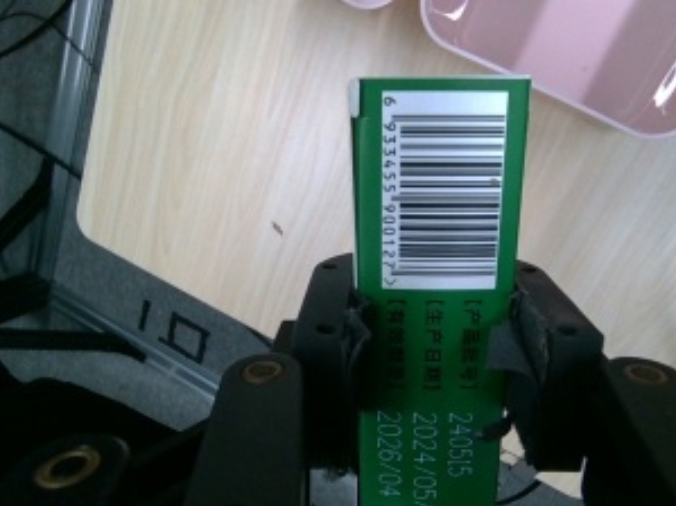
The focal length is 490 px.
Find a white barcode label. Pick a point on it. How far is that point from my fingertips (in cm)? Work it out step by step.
Where the fingertips would meet: pixel (426, 299), depth ≈ 11.2 cm
White barcode label: pixel (444, 127), depth ≈ 8.3 cm
Forward = object depth - fingertip depth = 8.3 - 11.2 = -2.9 cm
Right of the fingertips ≈ 0.0 cm
Down from the fingertips ≈ -3.1 cm
Straight-line distance = sqrt(forward^2 + right^2 + down^2) = sqrt((-2.9)^2 + 0.0^2 + (-3.1)^2) = 4.2 cm
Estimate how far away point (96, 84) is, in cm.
119.0
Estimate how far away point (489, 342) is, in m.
0.092
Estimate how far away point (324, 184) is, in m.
0.439
